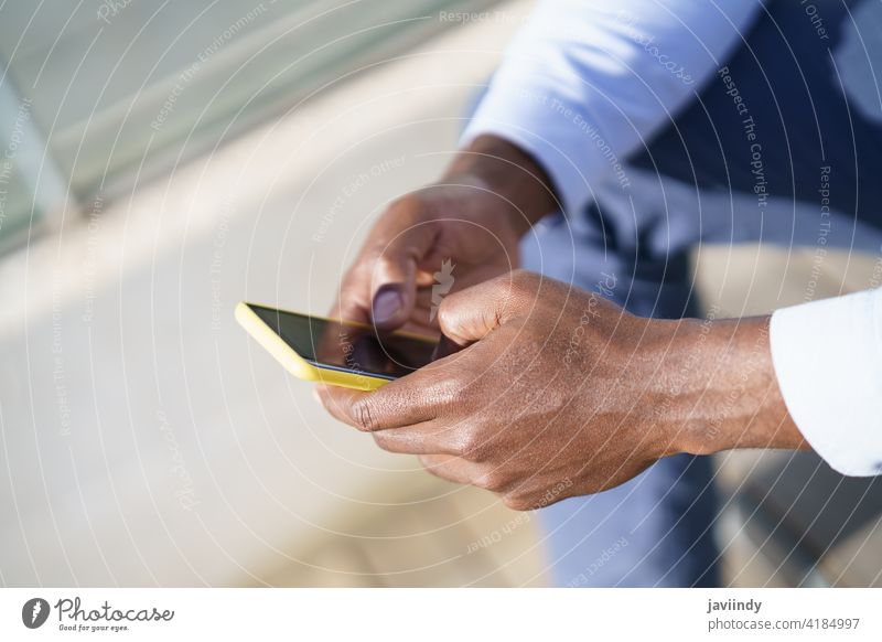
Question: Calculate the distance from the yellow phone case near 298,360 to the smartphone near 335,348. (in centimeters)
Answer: about 6.9 cm

